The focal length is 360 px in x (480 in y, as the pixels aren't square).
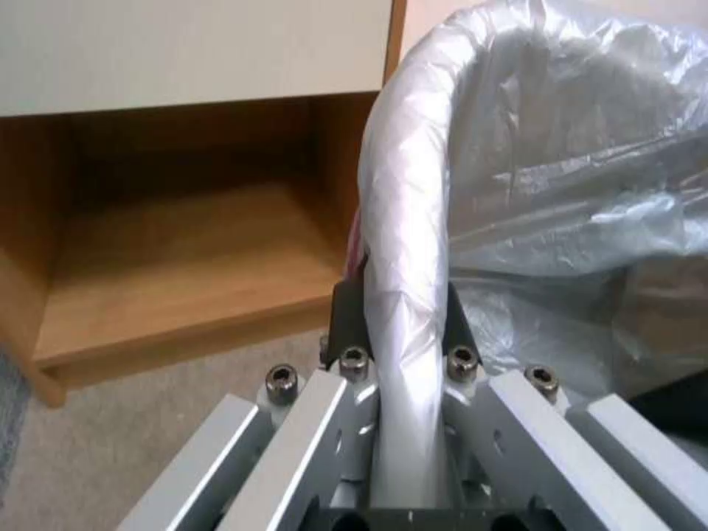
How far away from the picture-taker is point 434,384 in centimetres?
9.8

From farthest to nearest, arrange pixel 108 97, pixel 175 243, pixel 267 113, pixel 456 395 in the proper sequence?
pixel 267 113, pixel 175 243, pixel 108 97, pixel 456 395

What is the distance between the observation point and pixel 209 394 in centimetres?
46.2

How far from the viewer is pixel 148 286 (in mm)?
453

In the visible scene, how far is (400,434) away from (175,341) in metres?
0.44

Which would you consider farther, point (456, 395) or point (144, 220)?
point (144, 220)

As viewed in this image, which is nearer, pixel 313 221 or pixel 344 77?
pixel 344 77

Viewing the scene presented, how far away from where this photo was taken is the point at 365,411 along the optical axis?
98 millimetres

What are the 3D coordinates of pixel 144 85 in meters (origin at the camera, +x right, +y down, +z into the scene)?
(-0.152, -0.098, 0.258)

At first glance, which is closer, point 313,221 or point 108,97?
point 108,97

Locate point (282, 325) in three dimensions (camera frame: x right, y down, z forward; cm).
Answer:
(-10.0, 6.3, 50.4)

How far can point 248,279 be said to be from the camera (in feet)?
1.55

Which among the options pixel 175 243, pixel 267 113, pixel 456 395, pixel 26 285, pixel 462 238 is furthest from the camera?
pixel 267 113

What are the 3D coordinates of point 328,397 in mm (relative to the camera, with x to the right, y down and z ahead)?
(-6, 23, 85)

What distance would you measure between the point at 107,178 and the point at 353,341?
0.60m

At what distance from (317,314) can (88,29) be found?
0.35m

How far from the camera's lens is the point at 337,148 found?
1.650 ft

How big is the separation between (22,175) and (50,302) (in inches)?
4.46

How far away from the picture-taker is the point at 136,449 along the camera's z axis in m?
0.42

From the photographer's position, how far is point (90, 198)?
530mm

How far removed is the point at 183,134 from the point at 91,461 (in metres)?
0.39

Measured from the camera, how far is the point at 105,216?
0.51 meters

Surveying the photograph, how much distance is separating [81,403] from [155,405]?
0.09 m
